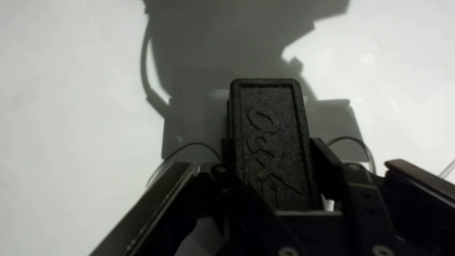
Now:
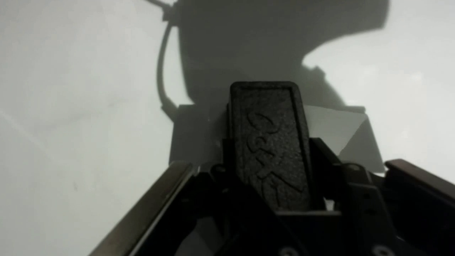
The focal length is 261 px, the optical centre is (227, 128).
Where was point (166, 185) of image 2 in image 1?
on the gripper
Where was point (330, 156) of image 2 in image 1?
on the gripper
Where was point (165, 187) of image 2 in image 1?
on the gripper
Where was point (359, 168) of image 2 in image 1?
on the gripper
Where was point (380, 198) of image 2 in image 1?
on the gripper
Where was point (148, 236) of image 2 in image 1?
on the gripper
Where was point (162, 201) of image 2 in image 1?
on the gripper
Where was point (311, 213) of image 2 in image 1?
on the gripper
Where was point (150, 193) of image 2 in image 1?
on the gripper
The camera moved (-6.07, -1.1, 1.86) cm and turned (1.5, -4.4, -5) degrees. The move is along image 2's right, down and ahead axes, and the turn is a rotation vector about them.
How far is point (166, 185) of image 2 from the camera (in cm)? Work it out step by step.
Match in image 1: it moves with the camera, so can't triangulate
Estimated depth ≈ 10.8 cm
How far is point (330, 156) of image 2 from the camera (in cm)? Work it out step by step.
Match in image 1: it moves with the camera, so can't triangulate
Estimated depth ≈ 13.9 cm
